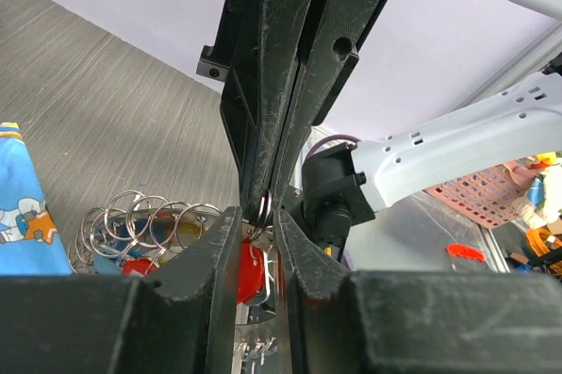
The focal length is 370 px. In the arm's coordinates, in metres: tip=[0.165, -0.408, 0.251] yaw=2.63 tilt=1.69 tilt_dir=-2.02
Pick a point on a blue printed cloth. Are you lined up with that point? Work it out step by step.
Blue printed cloth: at (8, 232)
Where the gripper would land if it went straight down: (250, 220)
Offset right in the image ≈ -0.122 m
Offset up in the image ≈ 0.097 m (measured in the arm's xy plane; from this camera angle, the point appears below the landing spot)
Image right, in the arm's axes = (cos(yaw), sin(yaw)) = (cos(2.63), sin(2.63)) = (-0.872, 0.490)
Image up, in the arm's axes = (-sin(yaw), cos(yaw)) = (-0.490, -0.872)
Move = offset right × image right + offset up × image up = -0.122 × (-0.872, 0.490) + 0.097 × (-0.490, -0.872) = (0.059, -0.144) m
Target = tip + move = (0.165, -0.408) + (0.059, -0.144) = (0.224, -0.552) m
Distance to move = √(0.059² + (-0.144)²) = 0.156 m
Lined up (within 0.02 m)? 0.156 ≥ 0.02, so no
